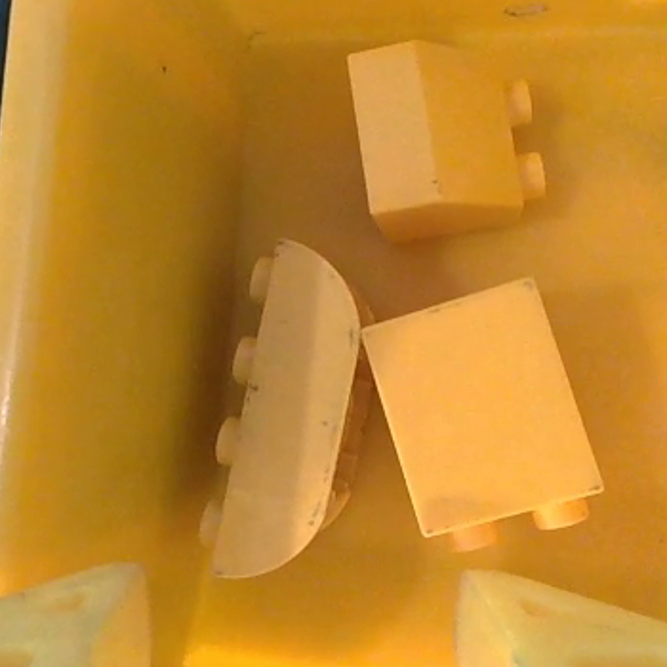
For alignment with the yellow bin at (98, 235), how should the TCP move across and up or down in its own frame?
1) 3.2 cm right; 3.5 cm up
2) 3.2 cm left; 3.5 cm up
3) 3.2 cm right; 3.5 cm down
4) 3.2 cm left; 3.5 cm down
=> 2)
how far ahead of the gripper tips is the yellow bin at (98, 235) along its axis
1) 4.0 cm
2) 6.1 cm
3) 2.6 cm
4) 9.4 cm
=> 1)
